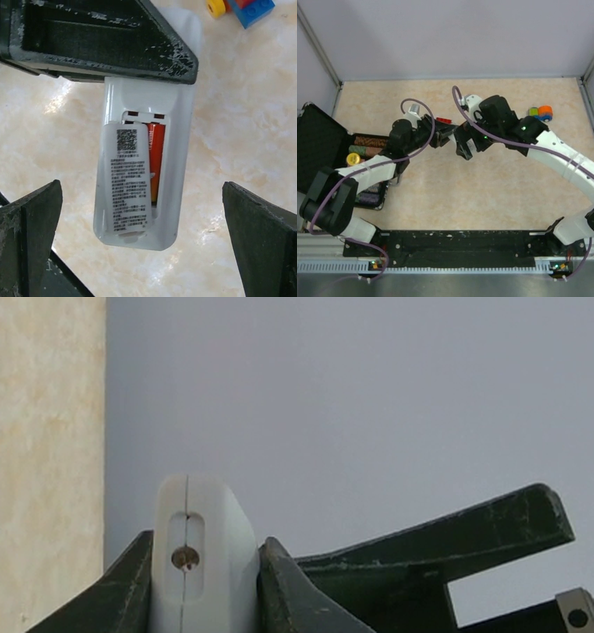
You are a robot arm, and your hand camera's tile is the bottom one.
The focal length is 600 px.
The distance from the camera to the point at x=422, y=540 minus the distance to the remote at x=203, y=619 comes out to 11.6 centimeters.
Measured point to point, the remote at x=203, y=619 and the point at x=133, y=498 are 70.7 centimeters apart.
From the viewpoint of this photo, the point at x=445, y=484 is 77.8 centimeters away.
Out of the point at x=189, y=314 and the point at x=247, y=612, closest to the camera is the point at x=247, y=612.
Measured from the camera, the point at x=133, y=498 is 78.2 centimeters away.
In this image, the depth of the point at x=445, y=403 is roughly 76.0 centimeters.
